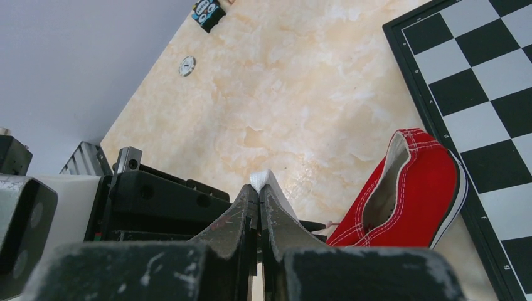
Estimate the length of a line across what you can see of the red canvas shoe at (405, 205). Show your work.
Actual span ≈ 6.7 cm
Opposite edges: (367, 182), (444, 230)
Apparent span = √((444 − 367)² + (230 − 182)²) = 91 px
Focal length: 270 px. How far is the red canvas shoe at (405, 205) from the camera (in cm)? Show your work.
Distance = focal length × actual span ÷ apparent span = 270 × 6.7 ÷ 91 = 19.9 cm
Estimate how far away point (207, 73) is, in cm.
46.1
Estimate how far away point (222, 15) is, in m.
0.481
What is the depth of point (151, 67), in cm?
55.9
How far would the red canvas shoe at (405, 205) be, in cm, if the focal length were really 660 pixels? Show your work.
Distance = focal length × actual span ÷ apparent span = 660 × 6.7 ÷ 91 = 48.6 cm
